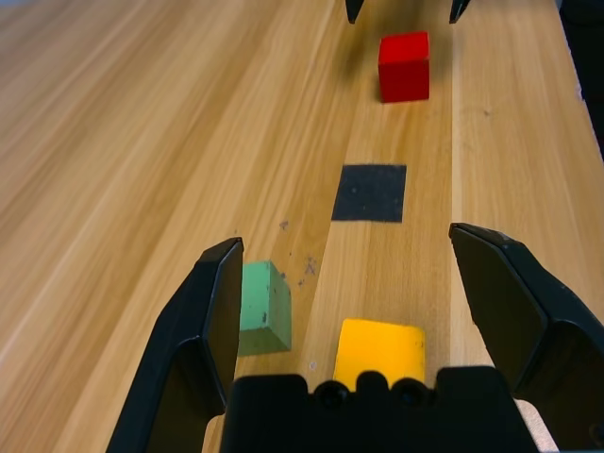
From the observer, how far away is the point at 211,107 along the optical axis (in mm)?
377

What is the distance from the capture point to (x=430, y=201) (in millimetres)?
246

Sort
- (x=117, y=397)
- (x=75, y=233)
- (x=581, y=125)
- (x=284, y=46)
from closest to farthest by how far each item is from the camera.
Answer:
1. (x=117, y=397)
2. (x=581, y=125)
3. (x=75, y=233)
4. (x=284, y=46)

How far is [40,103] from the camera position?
0.464m

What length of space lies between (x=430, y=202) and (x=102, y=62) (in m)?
0.471

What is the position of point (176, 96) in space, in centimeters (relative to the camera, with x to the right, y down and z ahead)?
(-13.8, -14.4, 40.3)

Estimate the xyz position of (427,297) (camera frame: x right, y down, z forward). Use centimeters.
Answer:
(6.9, 3.8, 20.6)

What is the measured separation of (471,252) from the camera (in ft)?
0.345

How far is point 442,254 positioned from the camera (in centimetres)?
21.9

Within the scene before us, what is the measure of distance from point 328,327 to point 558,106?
0.758 ft

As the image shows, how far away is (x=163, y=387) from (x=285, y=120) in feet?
0.979

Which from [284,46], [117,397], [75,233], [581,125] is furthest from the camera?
[284,46]

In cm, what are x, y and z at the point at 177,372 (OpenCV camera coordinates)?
(-2.4, 2.8, 7.2)

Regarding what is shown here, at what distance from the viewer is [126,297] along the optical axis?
261mm

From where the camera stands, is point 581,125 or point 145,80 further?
point 145,80

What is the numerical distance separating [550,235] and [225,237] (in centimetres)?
20.8

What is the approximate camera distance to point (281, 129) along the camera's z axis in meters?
0.330

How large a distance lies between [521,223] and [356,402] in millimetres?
201

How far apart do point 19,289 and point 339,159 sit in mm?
271

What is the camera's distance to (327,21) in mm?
409

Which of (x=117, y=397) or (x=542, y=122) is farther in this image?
(x=542, y=122)

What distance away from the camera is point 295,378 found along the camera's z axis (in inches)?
2.55

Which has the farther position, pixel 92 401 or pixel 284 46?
pixel 284 46
